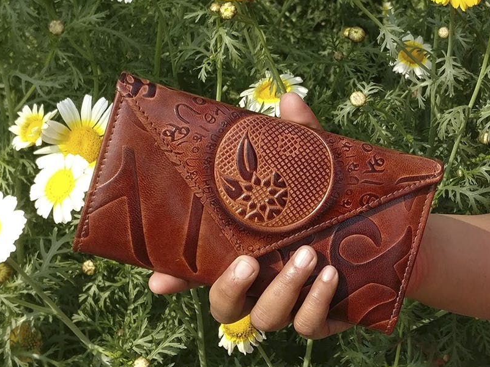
How much distance separates the camera from the embossed circular medallion (centimeters)? No need to be exact. Number only. Answer: 48
Quick one: depth of the tooled leather wallet near (254, 198) (centimeters)? No need to be exact. Number only. Answer: 48
Compute the depth of the wallet flap in camera coordinates. Report lengths in centimeters. No need to be exact. Number only. Answer: 48
